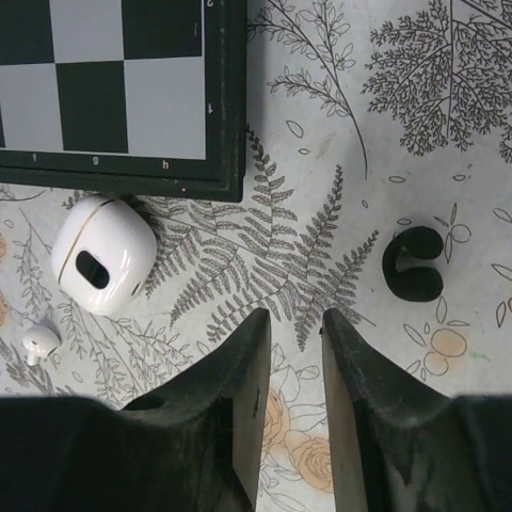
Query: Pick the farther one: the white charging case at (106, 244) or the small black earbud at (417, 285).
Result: the white charging case
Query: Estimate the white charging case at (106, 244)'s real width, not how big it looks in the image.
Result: approximately 4.4cm
